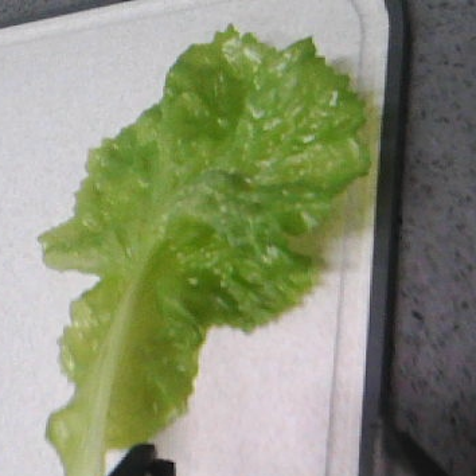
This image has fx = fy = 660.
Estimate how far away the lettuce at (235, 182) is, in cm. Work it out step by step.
Real size ~ 14.0 cm
Edge pixels: (63, 368), (337, 73)
Apparent size = sqrt((337 - 63)**2 + (368 - 73)**2) = 403 px
Depth = focal length * real size / apparent size = 660 * 14.0 / 403 = 22.9 cm
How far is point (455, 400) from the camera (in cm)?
20.2
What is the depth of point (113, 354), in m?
0.222
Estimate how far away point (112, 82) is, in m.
0.290
